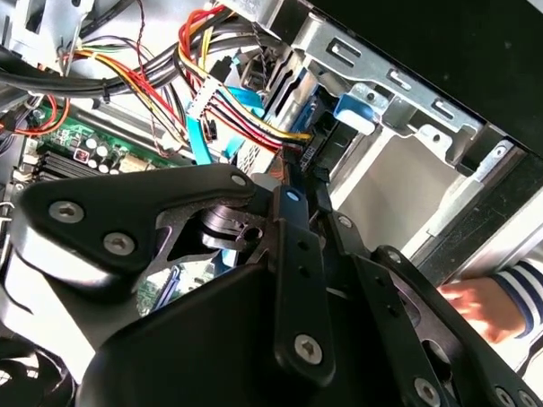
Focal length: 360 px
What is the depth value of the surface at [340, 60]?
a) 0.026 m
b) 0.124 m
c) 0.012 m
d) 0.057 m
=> b)
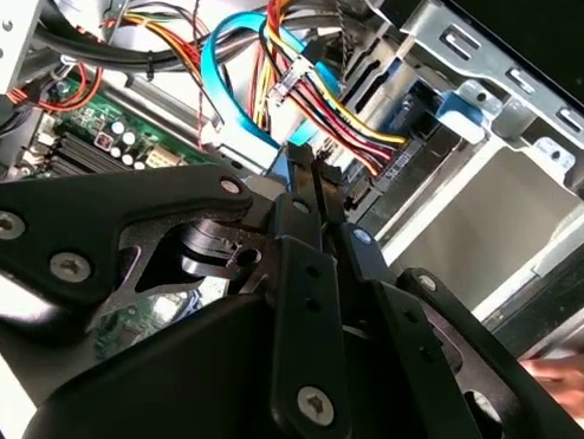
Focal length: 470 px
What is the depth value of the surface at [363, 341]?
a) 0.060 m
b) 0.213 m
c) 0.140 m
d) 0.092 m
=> d)
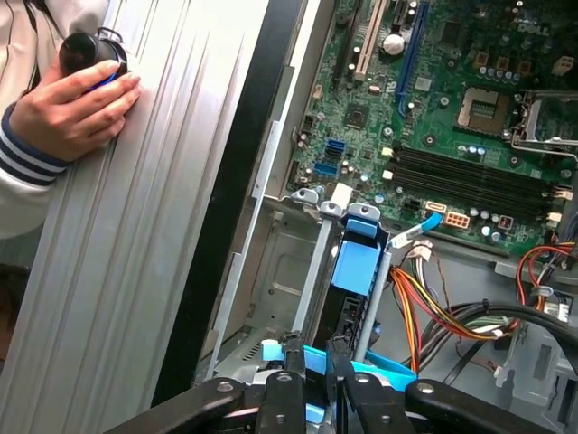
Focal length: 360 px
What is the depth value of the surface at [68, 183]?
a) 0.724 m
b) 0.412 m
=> b)
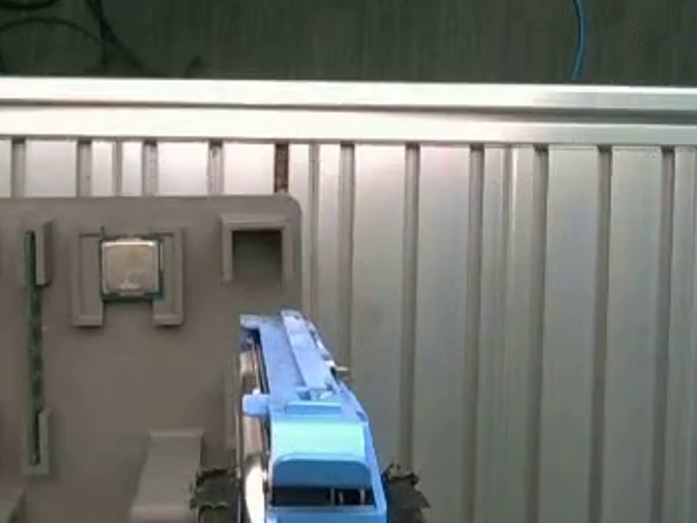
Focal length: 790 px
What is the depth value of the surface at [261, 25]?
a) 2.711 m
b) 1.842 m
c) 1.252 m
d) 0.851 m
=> c)
